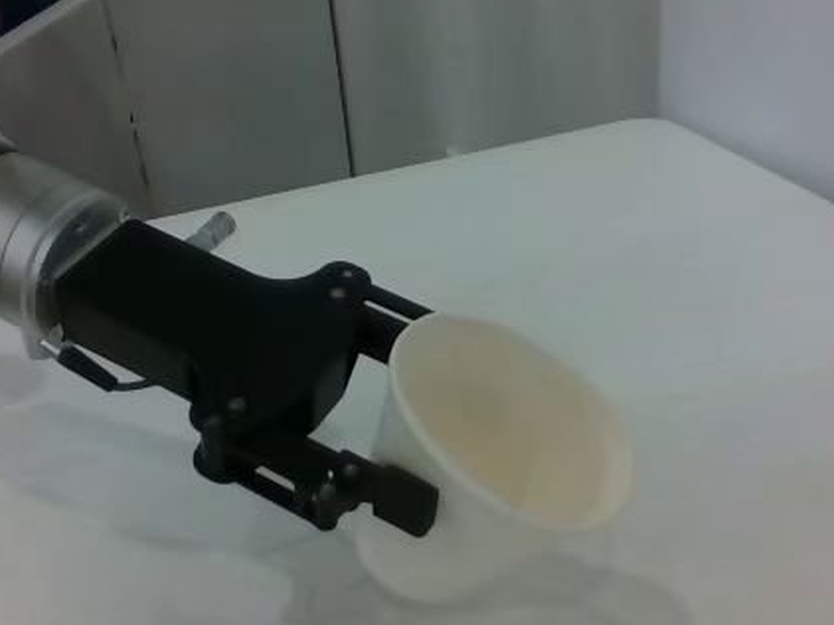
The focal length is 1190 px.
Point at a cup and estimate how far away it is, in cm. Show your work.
Location: (522, 444)
Edges: (374, 444), (627, 497)
Apparent span = √((627 − 374)² + (497 − 444)²) = 258 px
Physical span ≈ 7.9 cm
Depth = focal length × physical span / apparent span = 1190 × 7.9 / 258 = 36.4 cm
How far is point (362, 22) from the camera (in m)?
1.44
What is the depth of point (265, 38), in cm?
143.8
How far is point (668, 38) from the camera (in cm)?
80.2
